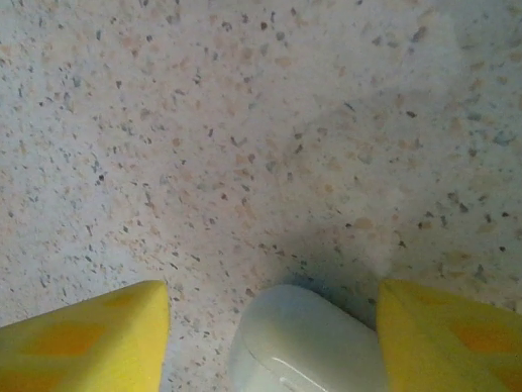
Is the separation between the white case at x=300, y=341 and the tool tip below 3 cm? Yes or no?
Yes.
